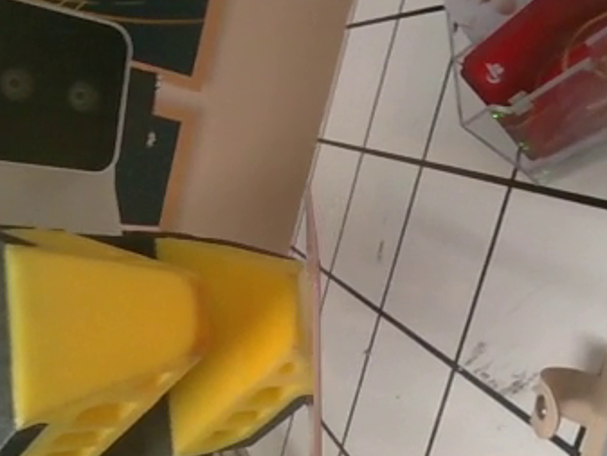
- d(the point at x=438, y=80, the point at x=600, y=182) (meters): 0.177
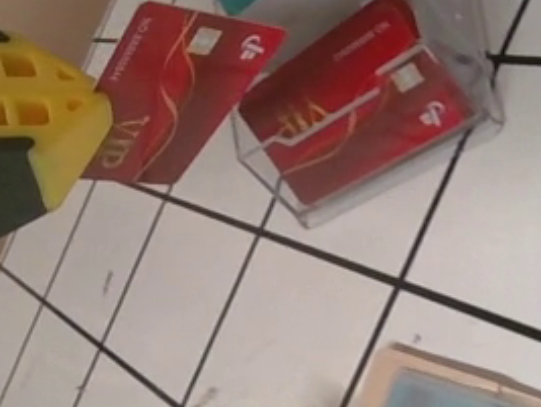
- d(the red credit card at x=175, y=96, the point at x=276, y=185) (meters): 0.116
